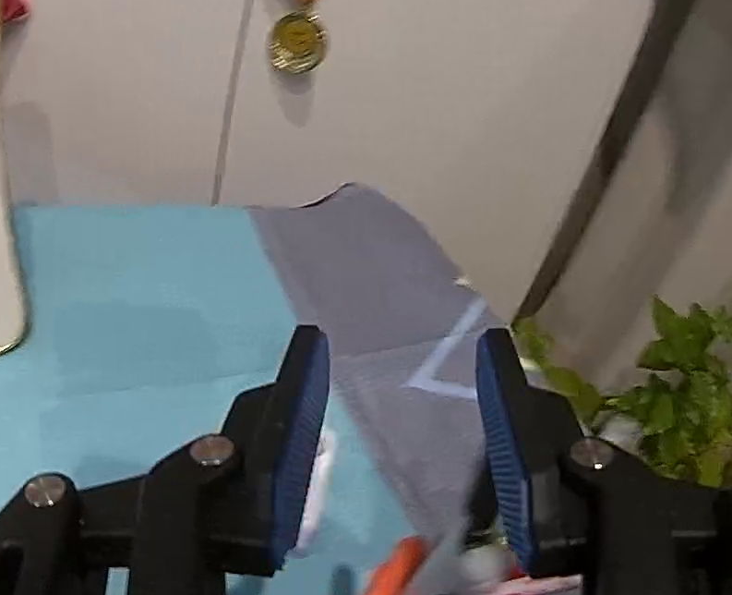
(1) How much deeper does the surface at (479,500) sit in the image than the surface at (528,501), in m? Reply in plain English.
Solution: Taking the surface at (528,501) as the reference, the surface at (479,500) is farther away by 0.115 m.
(2) Between the surface at (122,332) and the surface at (250,277), which is nearer the lens? Reply in plain English.
Solution: For the surface at (250,277) versus the surface at (122,332), closer to the camera is the surface at (122,332).
(3) From where this photo was taken, how far away is the surface at (150,364), in m? Reply in plain English.
Solution: The surface at (150,364) is at a depth of 0.327 m.
(4) What is the depth value of the surface at (330,523), in m? Reply in plain English.
Solution: The camera sees the surface at (330,523) at a depth of 0.281 m.
